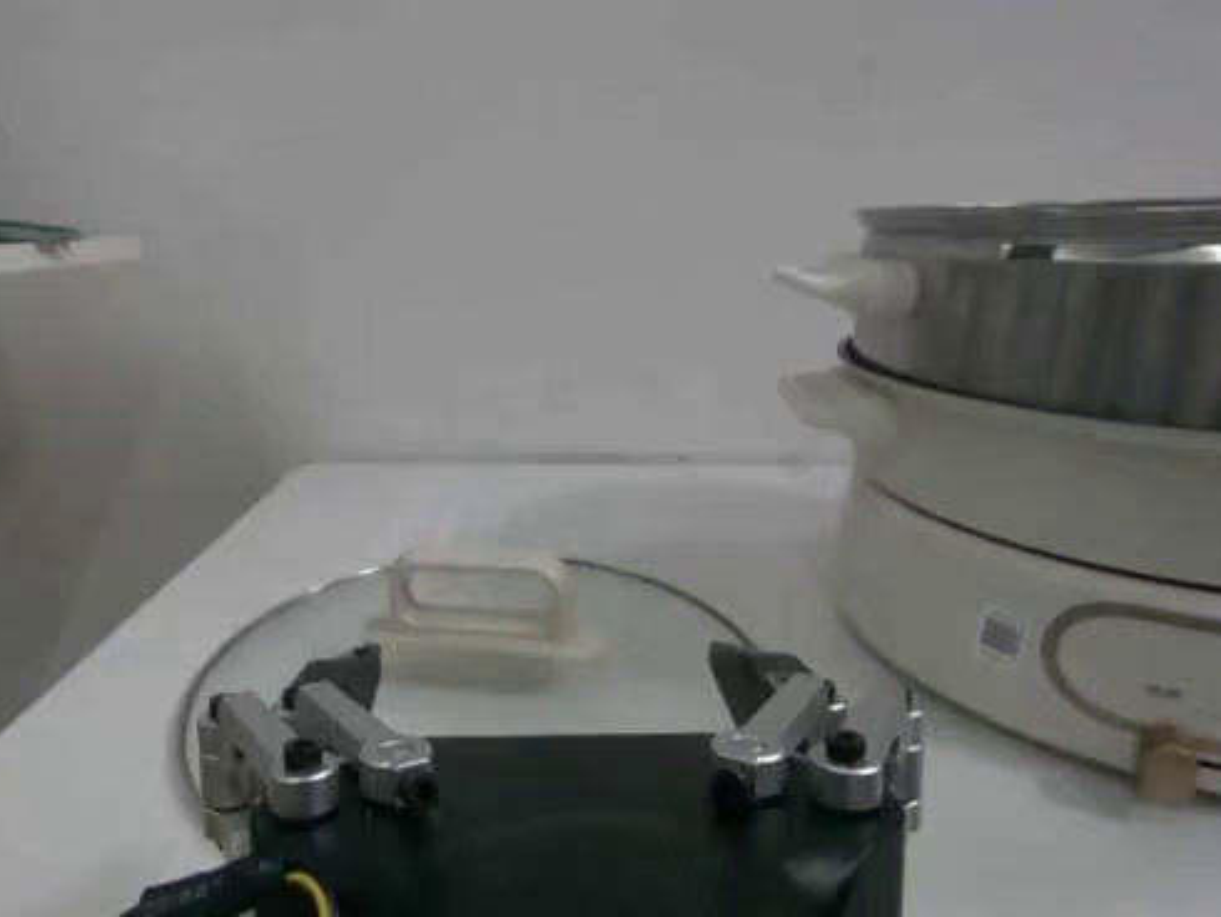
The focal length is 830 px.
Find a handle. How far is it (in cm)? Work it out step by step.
Pixel: (873, 287)
Endpoints: (786, 285), (918, 285)
Span in the image = 918 - 786 = 132 px
True span ~ 5.5 cm
Distance = focal length * true span / span in the image = 830 * 5.5 / 132 = 34.6 cm
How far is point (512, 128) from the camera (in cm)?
67.4
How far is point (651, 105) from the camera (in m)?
0.656
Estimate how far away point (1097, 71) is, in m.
0.611
